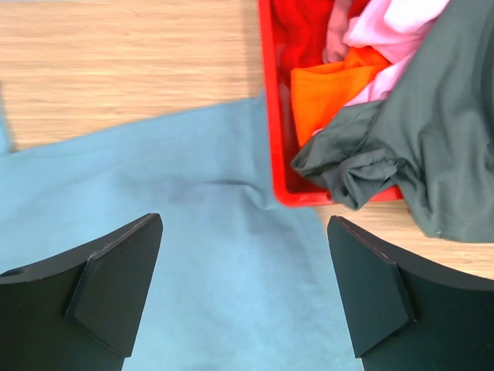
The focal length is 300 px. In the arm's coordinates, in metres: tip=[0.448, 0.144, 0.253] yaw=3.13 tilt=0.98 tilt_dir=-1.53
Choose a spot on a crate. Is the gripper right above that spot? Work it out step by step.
Crate: pixel (294, 191)
Where the gripper would land: (260, 219)
Offset right in the picture ≈ 0.039 m
Offset up in the picture ≈ 0.029 m
Picture right, in the arm's axes = (cos(yaw), sin(yaw)) = (cos(3.13), sin(3.13)) = (-1.000, 0.012)
Picture up, in the arm's axes = (-sin(yaw), cos(yaw)) = (-0.012, -1.000)
Move = offset right × picture right + offset up × picture up = 0.039 × (-1.000, 0.012) + 0.029 × (-0.012, -1.000) = (-0.039, -0.029) m
Goal = tip + move = (0.448, 0.144) + (-0.039, -0.029) = (0.409, 0.115) m
Length of the move = √((-0.039)² + (-0.029)²) = 0.049 m
Lined up (within 0.02 m)? 0.049 ≥ 0.02, so no
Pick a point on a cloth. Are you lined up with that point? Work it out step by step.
Cloth: pixel (244, 295)
Where the gripper would land: (260, 219)
Offset right in the picture ≈ -0.020 m
Offset up in the picture ≈ -0.096 m
Picture right, in the arm's axes = (cos(yaw), sin(yaw)) = (cos(3.13), sin(3.13)) = (-1.000, 0.012)
Picture up, in the arm's axes = (-sin(yaw), cos(yaw)) = (-0.012, -1.000)
Move = offset right × picture right + offset up × picture up = -0.020 × (-1.000, 0.012) + (-0.096) × (-0.012, -1.000) = (0.021, 0.096) m
Goal = tip + move = (0.448, 0.144) + (0.021, 0.096) = (0.469, 0.240) m
Length of the move = √(0.021² + 0.096²) = 0.098 m
Lined up (within 0.02 m)? 0.098 ≥ 0.02, so no
